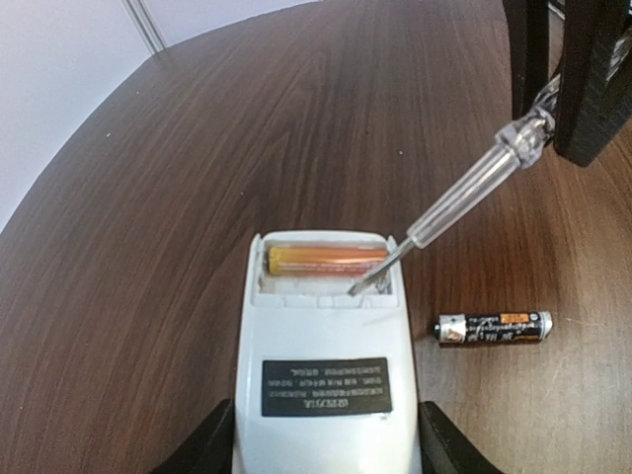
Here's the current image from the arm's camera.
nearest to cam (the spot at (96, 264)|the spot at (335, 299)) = the spot at (335, 299)
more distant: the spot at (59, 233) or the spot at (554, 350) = the spot at (59, 233)
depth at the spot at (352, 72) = 25 centimetres
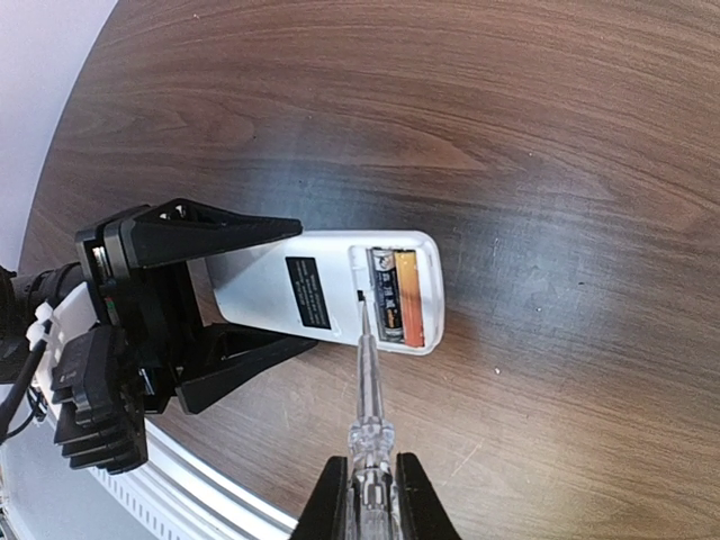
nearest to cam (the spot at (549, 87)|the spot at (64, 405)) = the spot at (64, 405)
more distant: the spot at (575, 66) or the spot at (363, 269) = the spot at (575, 66)
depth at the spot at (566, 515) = 18 centimetres
